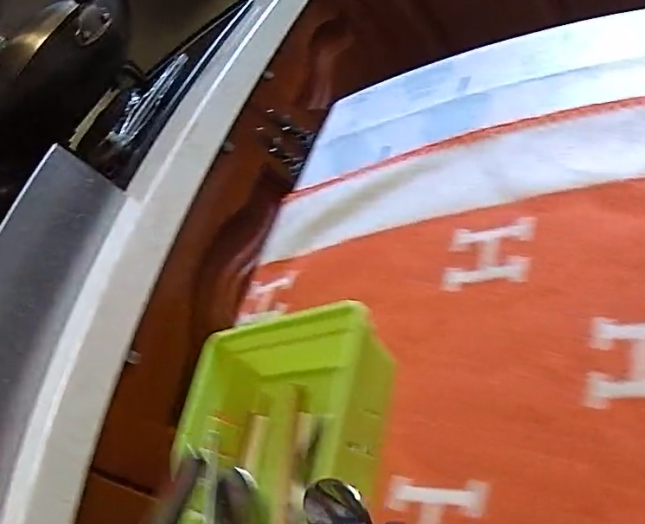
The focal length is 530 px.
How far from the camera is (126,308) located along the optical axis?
0.379 m

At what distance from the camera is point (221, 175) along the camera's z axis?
0.512 metres

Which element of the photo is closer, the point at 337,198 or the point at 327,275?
the point at 327,275

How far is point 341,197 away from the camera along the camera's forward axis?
408mm

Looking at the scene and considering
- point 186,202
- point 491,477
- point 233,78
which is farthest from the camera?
point 233,78

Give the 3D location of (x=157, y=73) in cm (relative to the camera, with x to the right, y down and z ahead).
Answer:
(-24.2, -29.1, 72.9)

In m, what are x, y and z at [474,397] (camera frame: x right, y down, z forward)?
(0.071, 0.062, 0.234)

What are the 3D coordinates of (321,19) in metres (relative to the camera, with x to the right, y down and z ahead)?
(-0.009, -0.363, 0.727)

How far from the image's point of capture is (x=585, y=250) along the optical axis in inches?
9.52

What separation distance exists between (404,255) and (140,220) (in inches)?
8.44

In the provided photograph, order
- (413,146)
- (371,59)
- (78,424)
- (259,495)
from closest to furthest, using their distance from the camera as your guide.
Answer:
(259,495) < (78,424) < (413,146) < (371,59)

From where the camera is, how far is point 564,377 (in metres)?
0.210

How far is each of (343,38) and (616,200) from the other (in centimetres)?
61.0

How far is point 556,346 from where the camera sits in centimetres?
22.2

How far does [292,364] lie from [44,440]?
17.7 cm

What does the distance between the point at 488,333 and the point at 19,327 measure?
0.337 meters

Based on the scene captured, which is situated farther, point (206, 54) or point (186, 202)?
point (206, 54)

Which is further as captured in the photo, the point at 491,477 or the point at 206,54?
the point at 206,54

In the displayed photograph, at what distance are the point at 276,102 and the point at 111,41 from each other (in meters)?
0.242

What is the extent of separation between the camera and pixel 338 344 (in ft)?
0.928

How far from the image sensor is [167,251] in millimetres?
437

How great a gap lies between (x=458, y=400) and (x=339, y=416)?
60 millimetres

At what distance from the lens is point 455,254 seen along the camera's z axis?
0.971ft
